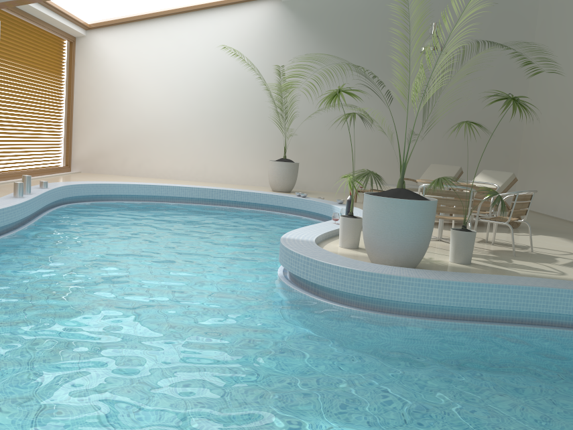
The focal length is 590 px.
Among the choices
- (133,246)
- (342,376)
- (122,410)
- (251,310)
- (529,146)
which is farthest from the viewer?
(529,146)

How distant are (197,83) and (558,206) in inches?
316

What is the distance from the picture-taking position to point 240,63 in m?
13.3

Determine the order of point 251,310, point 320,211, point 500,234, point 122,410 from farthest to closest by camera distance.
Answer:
point 320,211 → point 500,234 → point 251,310 → point 122,410

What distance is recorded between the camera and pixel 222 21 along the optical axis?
13.2m

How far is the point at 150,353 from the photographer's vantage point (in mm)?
3510

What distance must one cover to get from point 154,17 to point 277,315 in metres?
10.4

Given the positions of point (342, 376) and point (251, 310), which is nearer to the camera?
point (342, 376)

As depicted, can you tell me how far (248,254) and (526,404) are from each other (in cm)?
403

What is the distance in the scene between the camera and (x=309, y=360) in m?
3.62

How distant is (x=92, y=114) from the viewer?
529 inches

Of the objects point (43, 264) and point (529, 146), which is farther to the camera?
point (529, 146)

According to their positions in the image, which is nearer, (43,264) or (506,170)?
(43,264)

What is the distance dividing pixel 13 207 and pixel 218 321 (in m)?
3.85

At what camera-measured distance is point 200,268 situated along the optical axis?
5895mm

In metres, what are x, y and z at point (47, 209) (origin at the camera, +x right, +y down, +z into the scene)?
(-3.67, -0.09, 9.12)

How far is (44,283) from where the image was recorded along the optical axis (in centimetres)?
486

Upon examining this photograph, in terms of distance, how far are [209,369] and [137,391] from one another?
48 cm

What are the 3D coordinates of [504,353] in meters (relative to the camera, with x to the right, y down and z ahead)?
(1.48, 0.94, 4.05)

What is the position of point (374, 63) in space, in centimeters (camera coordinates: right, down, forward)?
(197, -341, 1335)

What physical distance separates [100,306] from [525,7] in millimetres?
12277

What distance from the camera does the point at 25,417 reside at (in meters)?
2.63

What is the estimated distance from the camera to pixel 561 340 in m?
4.45
